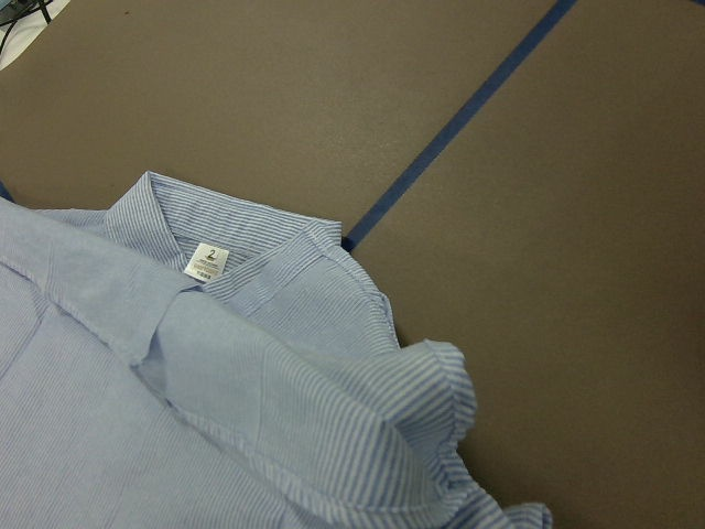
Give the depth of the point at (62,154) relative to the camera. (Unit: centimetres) Looks like 41.9 cm.
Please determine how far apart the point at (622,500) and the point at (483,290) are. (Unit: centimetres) Looks like 11.6 cm.
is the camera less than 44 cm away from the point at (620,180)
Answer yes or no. yes
